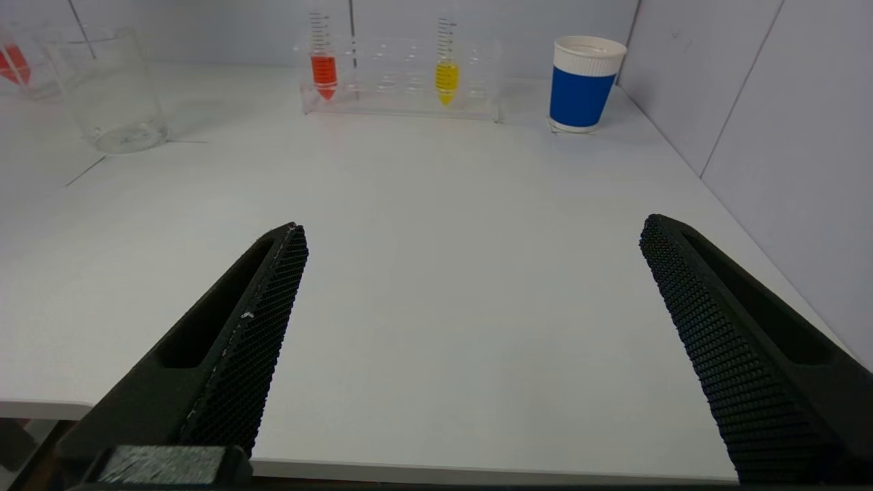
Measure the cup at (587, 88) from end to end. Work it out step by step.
Physical span ≈ 10.8 cm
Edges: (584, 132), (591, 36)
Span in pixels = √((591 - 584)² + (132 - 36)²) = 96 px
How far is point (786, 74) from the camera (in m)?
0.339
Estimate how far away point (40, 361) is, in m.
0.246
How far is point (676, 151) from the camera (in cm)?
49.1
